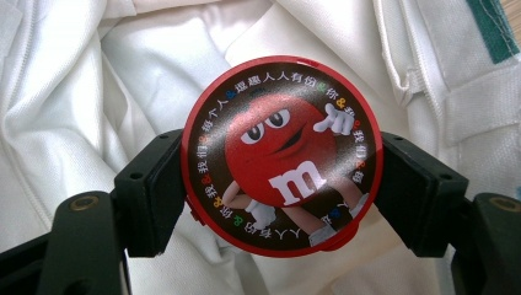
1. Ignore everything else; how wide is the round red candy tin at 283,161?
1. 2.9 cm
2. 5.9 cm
2
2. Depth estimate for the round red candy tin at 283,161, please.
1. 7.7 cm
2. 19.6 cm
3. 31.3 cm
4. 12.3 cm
1
